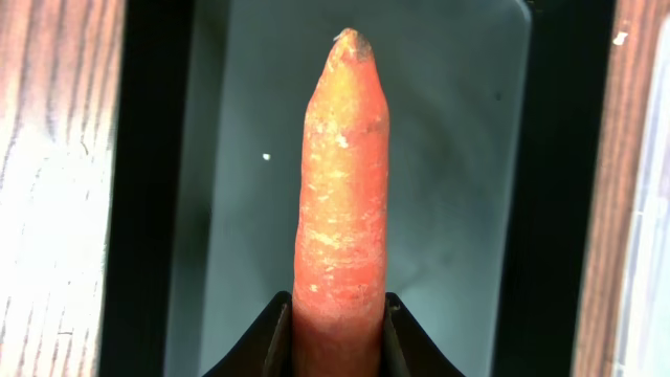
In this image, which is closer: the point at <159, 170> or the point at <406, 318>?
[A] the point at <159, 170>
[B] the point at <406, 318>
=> B
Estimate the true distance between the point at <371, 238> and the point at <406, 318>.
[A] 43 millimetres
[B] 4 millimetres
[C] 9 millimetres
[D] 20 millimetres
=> D
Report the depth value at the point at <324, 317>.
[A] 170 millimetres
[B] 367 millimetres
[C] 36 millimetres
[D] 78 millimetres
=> D
